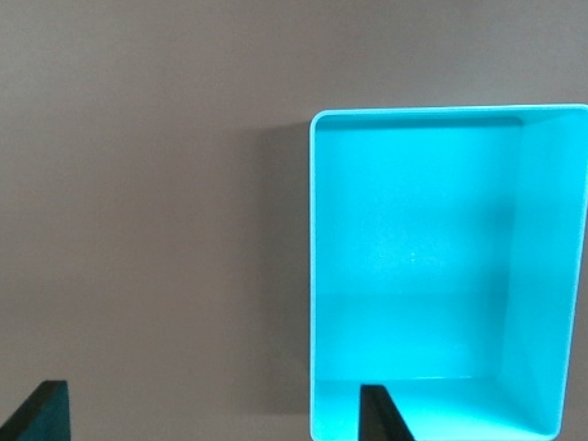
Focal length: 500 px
### Is the gripper going to be short of the bin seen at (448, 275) even after moving 20 cm in the direction it points? Yes or no?
yes

